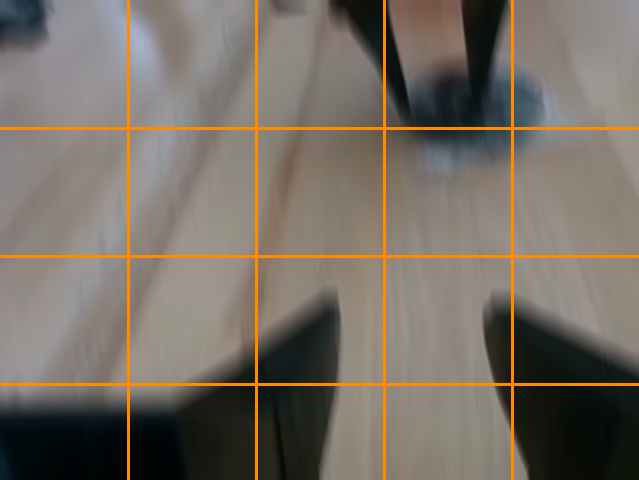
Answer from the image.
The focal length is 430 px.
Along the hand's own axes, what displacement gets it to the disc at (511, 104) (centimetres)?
right by 8.2, then up by 4.0, then forward by 20.0
